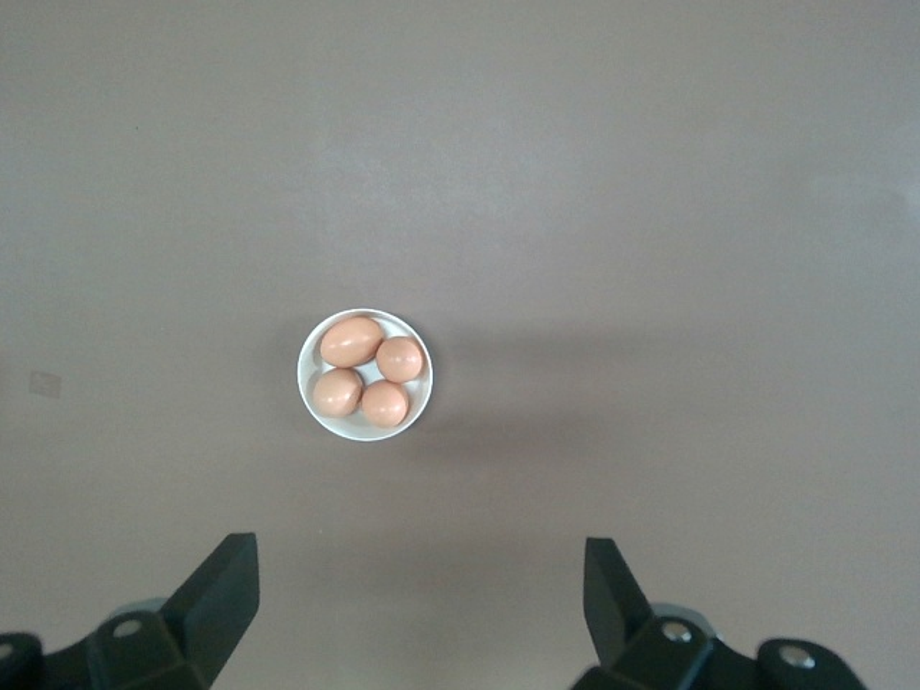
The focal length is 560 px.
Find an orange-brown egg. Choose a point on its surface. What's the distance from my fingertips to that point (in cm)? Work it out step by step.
Where the fingertips would meet: at (426, 549), depth ~ 16.4 cm
Orange-brown egg: at (337, 391), depth ~ 48.9 cm
Ahead = object depth - fingertip depth = 48.9 - 16.4 = 32.5 cm
Right of the fingertips ~ -10.0 cm
Down from the fingertips ~ -2.1 cm
Total distance = sqrt(ahead**2 + right**2 + down**2) = sqrt(32.5**2 + (-10.0)**2 + (-2.1)**2) = 34.1 cm
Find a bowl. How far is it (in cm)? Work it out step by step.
Location: (352, 427)
Edges: (298, 375), (431, 375)
Apparent size = 431 - 298 = 133 px
Actual size ~ 12.0 cm
Distance = focal length * actual size / apparent size = 560 * 12.0 / 133 = 50.5 cm
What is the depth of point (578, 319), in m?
0.525
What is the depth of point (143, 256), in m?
0.514
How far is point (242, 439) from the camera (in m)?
0.544
